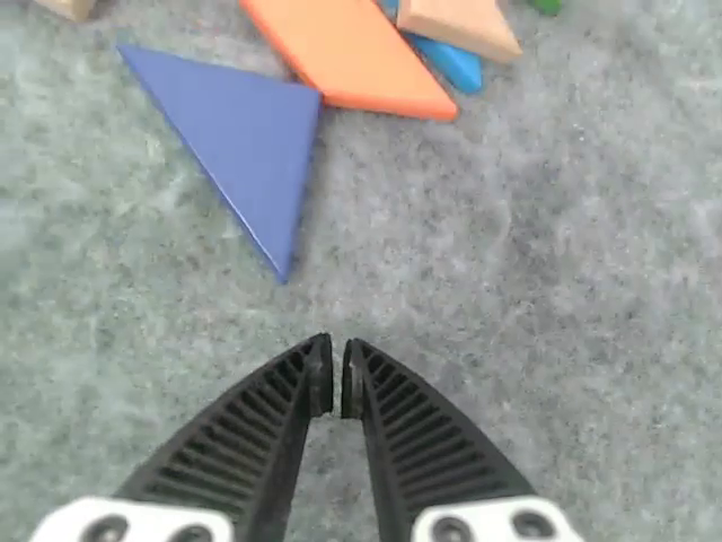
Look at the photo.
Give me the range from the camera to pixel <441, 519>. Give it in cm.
7.4 centimeters
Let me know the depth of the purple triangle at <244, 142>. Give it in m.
0.121 meters
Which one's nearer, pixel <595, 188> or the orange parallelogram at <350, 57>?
the orange parallelogram at <350, 57>
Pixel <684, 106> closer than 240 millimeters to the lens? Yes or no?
yes
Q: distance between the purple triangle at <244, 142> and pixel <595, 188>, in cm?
10.2 centimeters
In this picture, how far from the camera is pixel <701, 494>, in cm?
15.8 centimeters
